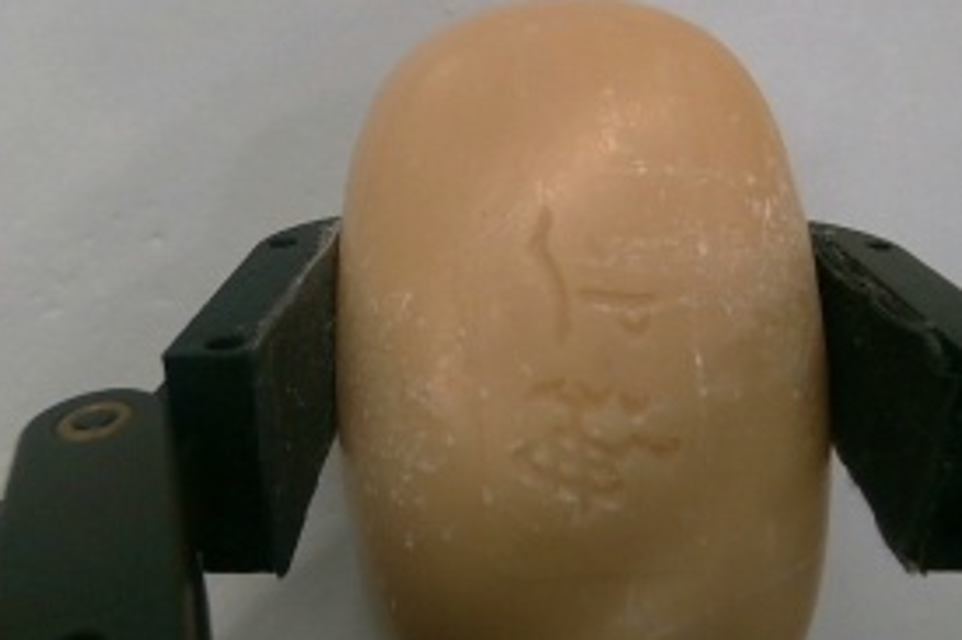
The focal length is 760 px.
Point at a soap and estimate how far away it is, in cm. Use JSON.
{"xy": [582, 393], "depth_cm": 7.8}
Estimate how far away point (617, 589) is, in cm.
7.7
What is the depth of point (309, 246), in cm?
9.5
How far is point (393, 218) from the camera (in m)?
0.087
